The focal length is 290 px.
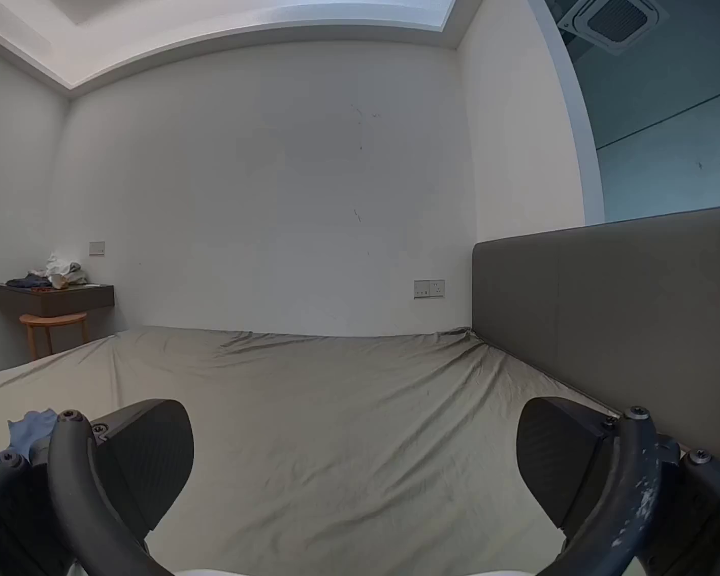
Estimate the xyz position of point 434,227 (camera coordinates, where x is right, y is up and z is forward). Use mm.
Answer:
(412, 329, 1521)

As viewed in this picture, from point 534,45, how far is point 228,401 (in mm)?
1680

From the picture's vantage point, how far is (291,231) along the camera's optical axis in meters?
1.50

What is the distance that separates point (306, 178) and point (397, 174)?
0.50 metres

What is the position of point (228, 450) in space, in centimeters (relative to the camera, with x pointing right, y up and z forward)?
(-28.1, -35.8, 52.5)

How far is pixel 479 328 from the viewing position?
1.43 meters

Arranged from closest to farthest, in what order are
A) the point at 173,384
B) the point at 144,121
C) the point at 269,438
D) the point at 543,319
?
1. the point at 269,438
2. the point at 173,384
3. the point at 543,319
4. the point at 144,121

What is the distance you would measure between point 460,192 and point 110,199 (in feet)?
7.48

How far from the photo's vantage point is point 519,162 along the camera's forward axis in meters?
1.04

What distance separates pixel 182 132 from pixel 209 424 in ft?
5.63

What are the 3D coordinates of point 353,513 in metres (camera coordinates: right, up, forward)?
(-0.009, -0.372, 0.383)

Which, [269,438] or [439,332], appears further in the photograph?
[439,332]

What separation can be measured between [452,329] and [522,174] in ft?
2.95

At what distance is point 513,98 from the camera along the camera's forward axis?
3.241 ft

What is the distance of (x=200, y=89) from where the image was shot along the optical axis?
1399 millimetres

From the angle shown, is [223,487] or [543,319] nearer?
[223,487]

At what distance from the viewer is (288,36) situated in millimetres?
1349

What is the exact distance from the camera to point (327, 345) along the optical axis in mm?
1375

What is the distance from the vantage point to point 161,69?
1.36m

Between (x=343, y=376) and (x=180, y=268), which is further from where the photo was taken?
(x=180, y=268)

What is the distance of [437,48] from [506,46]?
2.290 feet

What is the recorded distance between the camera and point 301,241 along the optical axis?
1.51 metres

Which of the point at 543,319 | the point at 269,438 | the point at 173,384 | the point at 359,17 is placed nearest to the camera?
the point at 269,438
